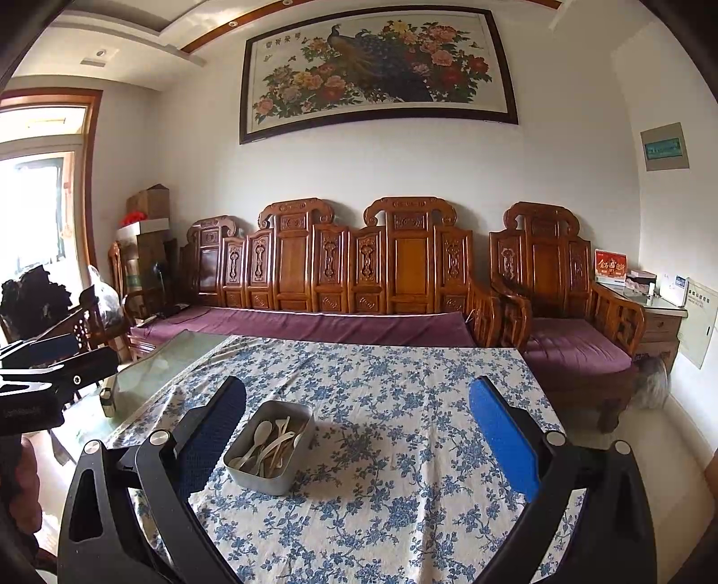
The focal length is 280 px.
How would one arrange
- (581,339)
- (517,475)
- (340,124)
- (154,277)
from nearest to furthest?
(517,475) → (581,339) → (340,124) → (154,277)

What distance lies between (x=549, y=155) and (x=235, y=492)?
1982 mm

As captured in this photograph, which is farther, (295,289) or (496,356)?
(295,289)

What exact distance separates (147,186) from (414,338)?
8.614 feet

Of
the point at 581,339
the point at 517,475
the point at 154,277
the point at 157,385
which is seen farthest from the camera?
the point at 154,277

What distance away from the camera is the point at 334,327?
1.358m

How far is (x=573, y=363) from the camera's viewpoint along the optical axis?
0.812 m

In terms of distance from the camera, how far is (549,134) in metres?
1.126

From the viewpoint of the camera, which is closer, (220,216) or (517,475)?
(517,475)

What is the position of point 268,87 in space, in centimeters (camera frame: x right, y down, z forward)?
(-61.2, -148.3, 140.0)

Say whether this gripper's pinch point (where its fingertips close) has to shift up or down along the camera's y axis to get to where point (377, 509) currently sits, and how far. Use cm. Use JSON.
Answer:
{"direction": "down", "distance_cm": 29.1}

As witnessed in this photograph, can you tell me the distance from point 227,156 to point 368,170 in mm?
1054

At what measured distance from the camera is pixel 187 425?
2.96 inches

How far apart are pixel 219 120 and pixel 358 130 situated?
112.0cm

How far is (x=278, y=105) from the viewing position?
4.705 ft

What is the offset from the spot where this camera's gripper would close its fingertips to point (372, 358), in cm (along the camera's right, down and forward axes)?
(4.5, 13.3, 70.9)

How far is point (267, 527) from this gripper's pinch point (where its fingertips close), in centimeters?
38.8

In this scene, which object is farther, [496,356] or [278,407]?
[496,356]

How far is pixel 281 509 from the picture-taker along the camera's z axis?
0.348 m

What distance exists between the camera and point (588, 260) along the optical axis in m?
1.209

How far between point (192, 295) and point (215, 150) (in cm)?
111.7

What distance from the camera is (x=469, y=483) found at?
0.377m

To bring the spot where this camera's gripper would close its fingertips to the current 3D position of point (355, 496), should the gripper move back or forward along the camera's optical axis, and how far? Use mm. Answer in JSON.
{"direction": "forward", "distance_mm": 250}

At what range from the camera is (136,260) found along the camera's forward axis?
1.556m

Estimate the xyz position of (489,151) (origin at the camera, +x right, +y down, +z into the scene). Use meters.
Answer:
(0.754, -0.867, 1.275)

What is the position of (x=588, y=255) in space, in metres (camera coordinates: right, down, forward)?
(1.384, -0.284, 1.206)

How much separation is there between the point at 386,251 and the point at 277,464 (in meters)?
1.258
